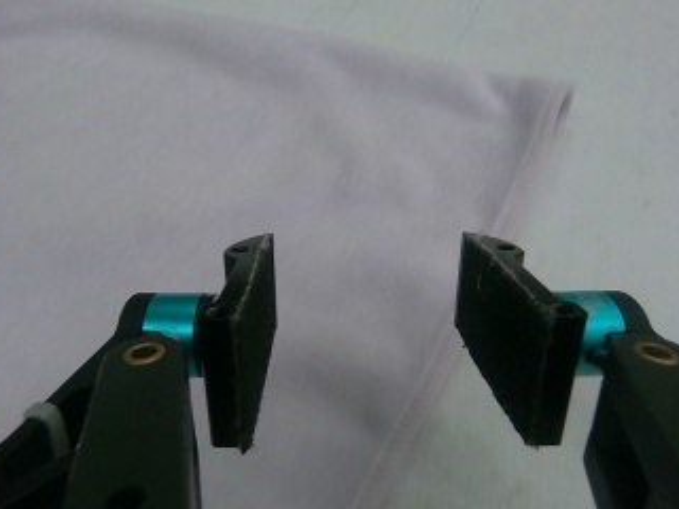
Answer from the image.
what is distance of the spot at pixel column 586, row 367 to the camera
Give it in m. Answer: Around 0.075 m.
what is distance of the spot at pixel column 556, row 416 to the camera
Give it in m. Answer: Around 0.073 m.
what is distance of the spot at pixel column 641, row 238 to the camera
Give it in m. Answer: Around 0.168 m.
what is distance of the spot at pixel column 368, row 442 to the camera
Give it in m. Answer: Around 0.140 m.
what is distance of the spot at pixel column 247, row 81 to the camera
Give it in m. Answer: Around 0.247 m.
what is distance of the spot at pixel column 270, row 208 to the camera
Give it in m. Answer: Around 0.195 m.
